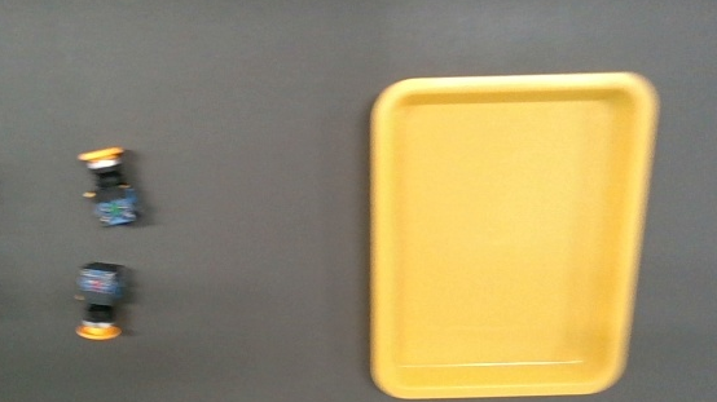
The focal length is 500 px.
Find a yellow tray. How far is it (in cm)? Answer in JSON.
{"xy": [511, 179], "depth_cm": 50.9}
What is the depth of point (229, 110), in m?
0.505
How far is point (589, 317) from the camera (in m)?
0.545
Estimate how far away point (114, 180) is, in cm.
50.2
